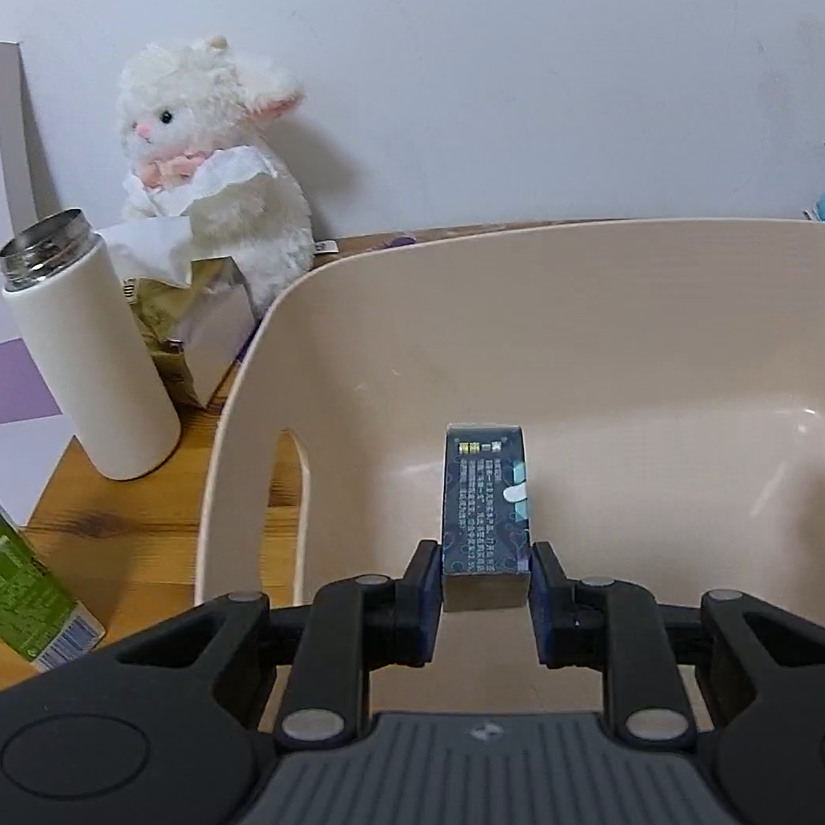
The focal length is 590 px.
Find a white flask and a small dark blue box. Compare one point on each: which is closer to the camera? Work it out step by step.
White flask: pixel (85, 365), depth ≈ 25.2 cm
Small dark blue box: pixel (485, 507), depth ≈ 15.0 cm
Compare the depths: 15.0 < 25.2
Closer to the camera: small dark blue box
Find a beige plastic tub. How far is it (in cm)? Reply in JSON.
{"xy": [643, 279], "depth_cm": 25.8}
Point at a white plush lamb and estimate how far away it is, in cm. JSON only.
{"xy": [210, 159], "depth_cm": 35.4}
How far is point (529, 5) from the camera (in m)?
0.398
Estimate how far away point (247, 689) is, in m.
0.076
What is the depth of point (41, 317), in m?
0.224
